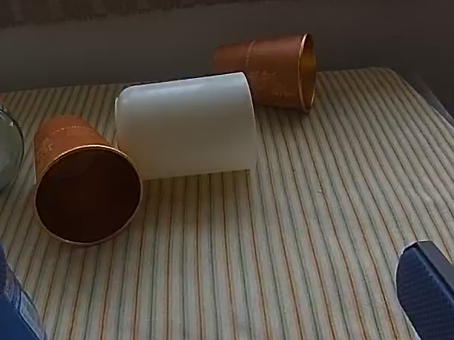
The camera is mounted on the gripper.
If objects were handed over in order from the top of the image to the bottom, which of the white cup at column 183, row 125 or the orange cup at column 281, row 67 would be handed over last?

the white cup

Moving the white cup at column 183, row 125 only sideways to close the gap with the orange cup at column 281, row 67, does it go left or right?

right

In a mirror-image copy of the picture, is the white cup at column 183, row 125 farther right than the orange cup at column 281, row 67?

yes

